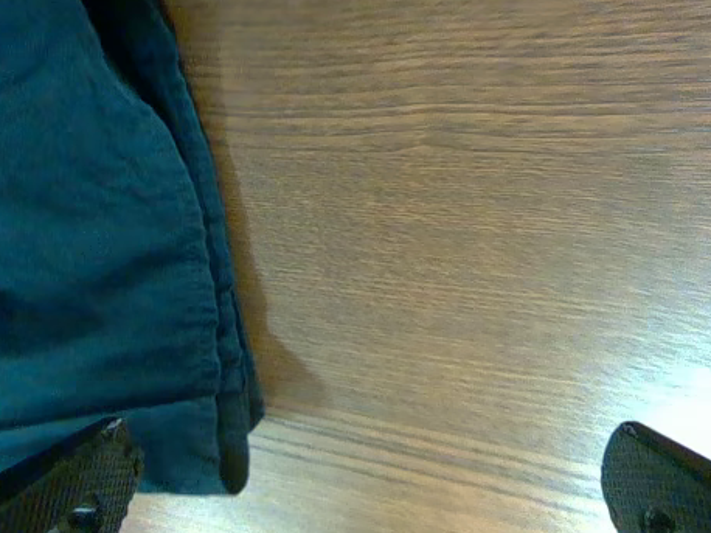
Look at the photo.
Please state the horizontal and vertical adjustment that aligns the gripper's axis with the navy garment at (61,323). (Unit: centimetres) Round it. left 18 cm, then down 8 cm
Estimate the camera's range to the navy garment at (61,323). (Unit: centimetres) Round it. 29 cm
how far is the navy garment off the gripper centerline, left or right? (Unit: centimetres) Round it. left 18 cm
